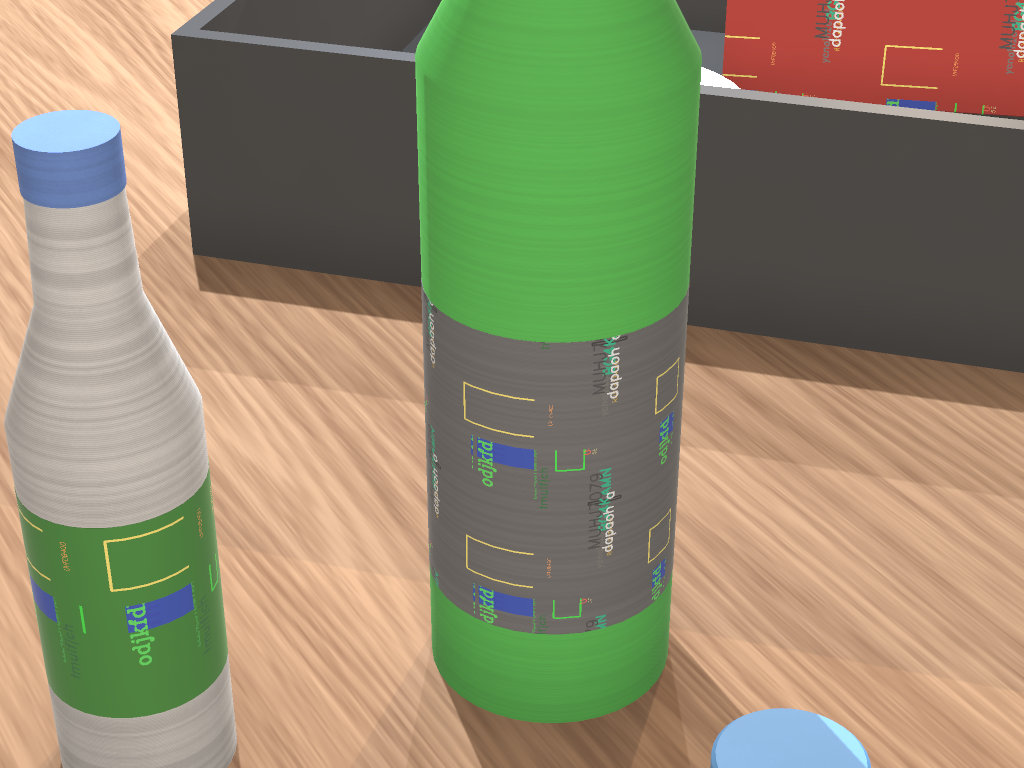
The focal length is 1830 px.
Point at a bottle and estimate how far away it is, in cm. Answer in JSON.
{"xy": [112, 475], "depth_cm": 54.2}
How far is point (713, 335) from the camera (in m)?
0.882
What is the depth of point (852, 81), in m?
1.107
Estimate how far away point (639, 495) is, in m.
0.608
